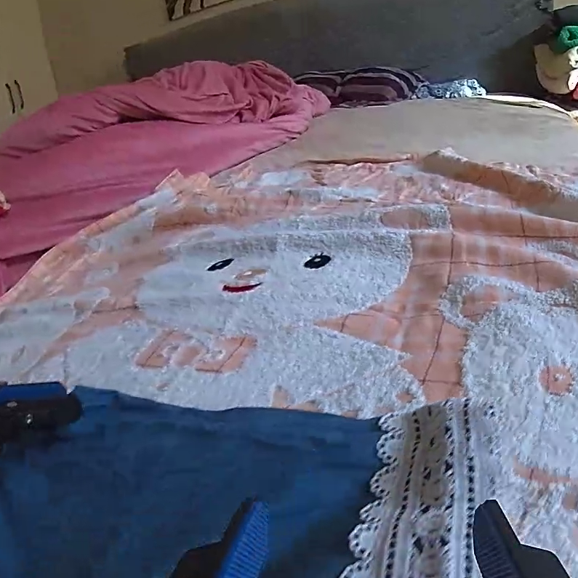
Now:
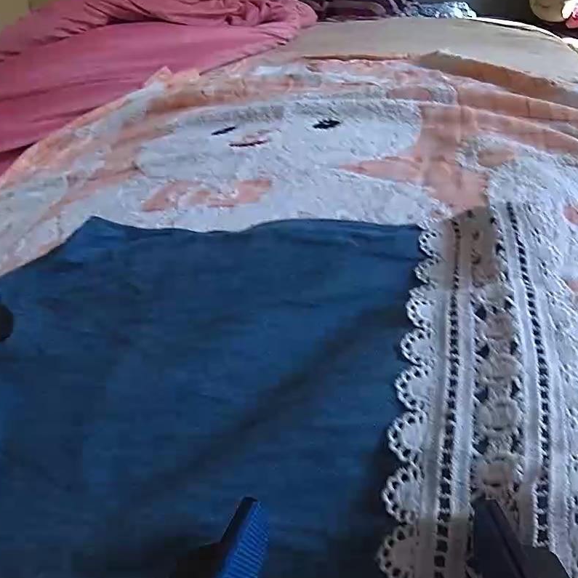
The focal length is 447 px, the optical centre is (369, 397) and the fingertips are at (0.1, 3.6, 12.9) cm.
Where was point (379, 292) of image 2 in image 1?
[331, 506]
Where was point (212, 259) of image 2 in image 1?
[185, 453]
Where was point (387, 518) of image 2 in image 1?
out of view
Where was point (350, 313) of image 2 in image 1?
[302, 533]
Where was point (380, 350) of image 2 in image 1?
out of view
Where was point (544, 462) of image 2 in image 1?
out of view
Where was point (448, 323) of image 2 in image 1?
[386, 556]
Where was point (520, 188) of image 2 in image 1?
[498, 351]
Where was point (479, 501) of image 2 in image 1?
out of view
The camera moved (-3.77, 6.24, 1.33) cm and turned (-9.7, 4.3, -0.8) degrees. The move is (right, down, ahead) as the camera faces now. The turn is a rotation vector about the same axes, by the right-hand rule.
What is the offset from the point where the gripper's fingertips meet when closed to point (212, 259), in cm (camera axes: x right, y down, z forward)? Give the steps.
Same point in image 1: (185, 453)
Lens distortion: too large to triangulate
Depth ≈ 21.1 cm
Right of the camera ≈ -8.0 cm
Down from the camera ≈ -7.1 cm
Offset = (right, down, depth) − fingertips = (-8.0, -7.1, 21.1) − (0.1, 3.6, 12.9) = (-8.1, -10.7, 8.2) cm
Would the fingertips close on that exact spot? no
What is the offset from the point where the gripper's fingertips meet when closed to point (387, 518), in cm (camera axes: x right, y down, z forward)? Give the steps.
Same point in image 1: out of view, so can't triangulate
Depth ≈ 13.3 cm
Right of the camera = (x − centre x) × depth / focal length = (387 − 369) × 13.3 / 447 = 0.5 cm
Down from the camera = (y − centre y) × depth / focal length = (518 − 397) × 13.3 / 447 = 3.6 cm
Offset = (right, down, depth) − fingertips = (0.5, 3.6, 13.3) − (0.1, 3.6, 12.9) = (0.4, 0.0, 0.4) cm
Would the fingertips close on that exact spot? yes
